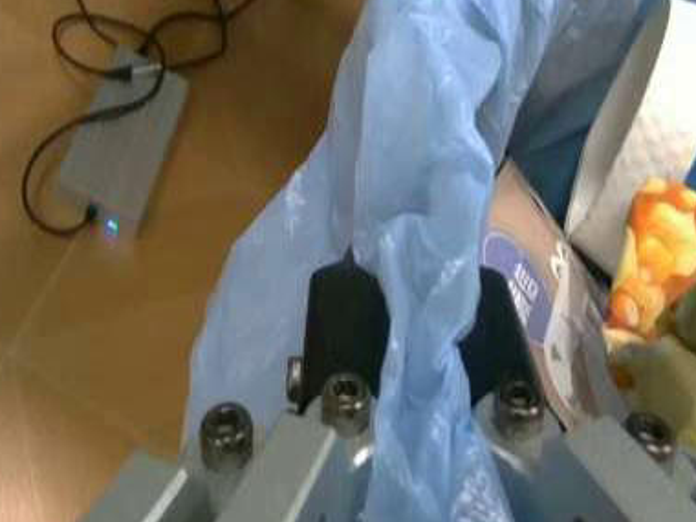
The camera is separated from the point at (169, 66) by 114.5 cm.
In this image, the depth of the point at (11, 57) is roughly 103.0 cm.
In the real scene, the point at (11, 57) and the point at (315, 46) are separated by 59.6 cm, point to point.
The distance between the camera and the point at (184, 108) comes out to 112.3 cm.
